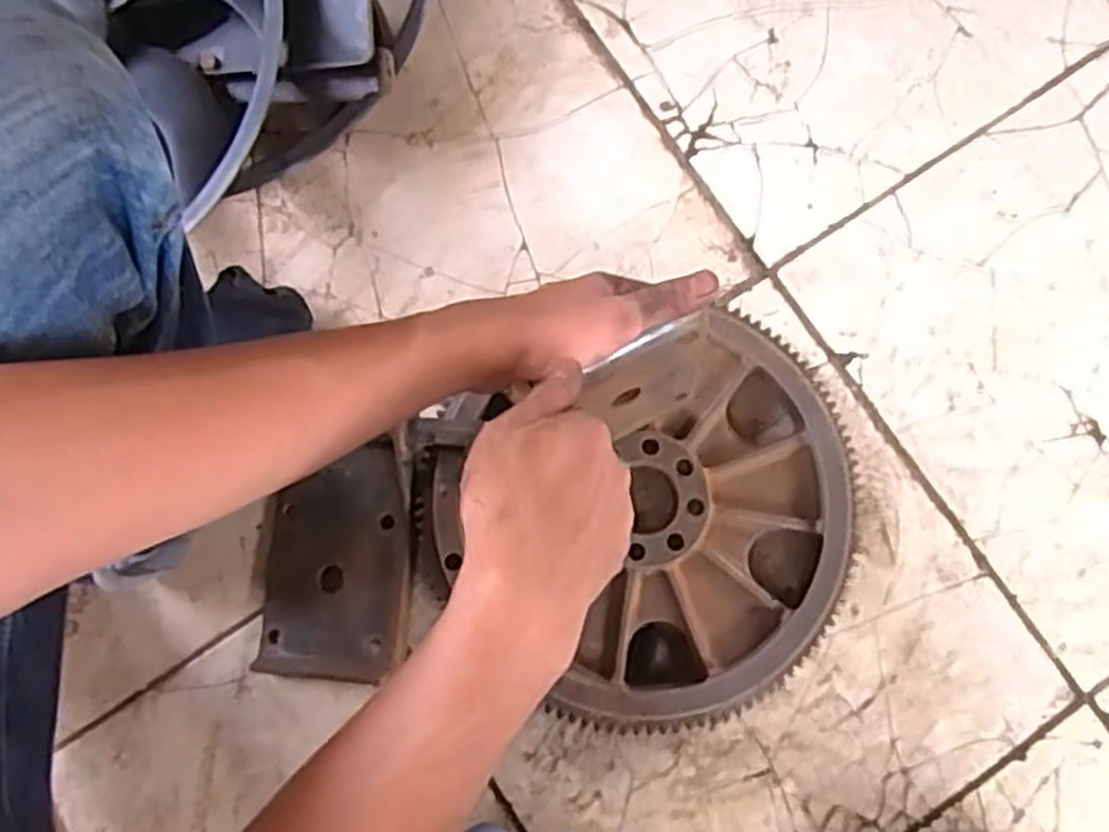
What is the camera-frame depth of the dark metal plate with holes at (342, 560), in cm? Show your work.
Opposite edges: (382, 437), (360, 685)
Real size parallel to the image plane ≈ 18.7 cm
Apparent size = √((382 - 360)² + (685 - 437)²) = 249 px
Focal length ≈ 880 px
Depth = focal length × real size / apparent size = 880 × 18.7 / 249 = 66.1 cm
